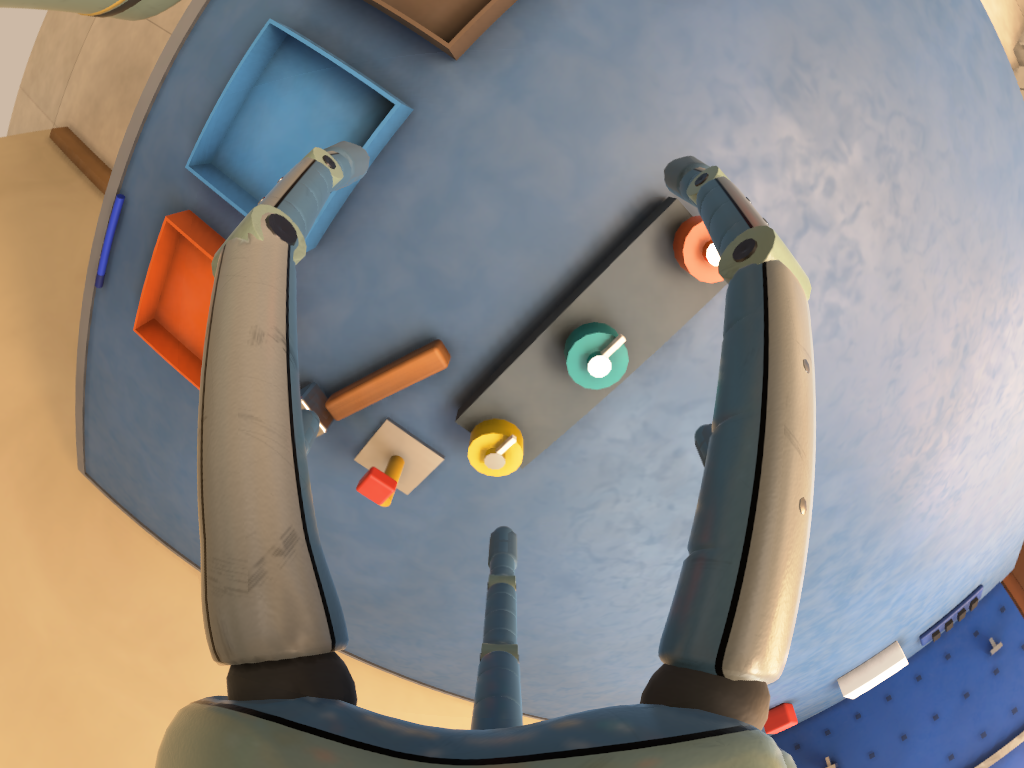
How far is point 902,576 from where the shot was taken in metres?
0.591

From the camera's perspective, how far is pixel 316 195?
8.4 cm

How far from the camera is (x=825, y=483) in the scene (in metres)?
0.440

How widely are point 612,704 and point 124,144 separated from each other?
1.298 m

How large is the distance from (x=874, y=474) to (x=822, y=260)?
0.351 meters

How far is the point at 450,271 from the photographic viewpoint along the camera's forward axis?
13.06 inches

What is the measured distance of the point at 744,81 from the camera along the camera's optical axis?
0.243m

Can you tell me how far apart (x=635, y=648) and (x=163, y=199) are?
0.920 metres

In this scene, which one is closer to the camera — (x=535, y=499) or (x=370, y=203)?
(x=370, y=203)

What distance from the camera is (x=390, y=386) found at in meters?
0.359

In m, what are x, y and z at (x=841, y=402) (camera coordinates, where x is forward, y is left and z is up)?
(0.382, -0.373, -0.021)

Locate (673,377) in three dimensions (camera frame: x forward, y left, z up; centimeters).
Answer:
(37.3, -14.9, 0.6)

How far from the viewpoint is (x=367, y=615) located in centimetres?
59.2

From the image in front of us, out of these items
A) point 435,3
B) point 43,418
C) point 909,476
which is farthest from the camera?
point 43,418

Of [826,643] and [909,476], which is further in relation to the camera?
[826,643]

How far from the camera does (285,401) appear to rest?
49mm

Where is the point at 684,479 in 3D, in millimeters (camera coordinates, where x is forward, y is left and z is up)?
(432, -189, -104)

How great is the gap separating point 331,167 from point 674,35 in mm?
300

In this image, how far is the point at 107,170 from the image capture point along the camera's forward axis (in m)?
0.927

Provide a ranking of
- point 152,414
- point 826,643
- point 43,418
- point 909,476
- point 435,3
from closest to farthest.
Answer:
point 435,3
point 152,414
point 909,476
point 43,418
point 826,643

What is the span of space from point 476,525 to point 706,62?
509 millimetres

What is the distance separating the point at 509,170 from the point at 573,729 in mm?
326

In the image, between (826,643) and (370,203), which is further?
(826,643)
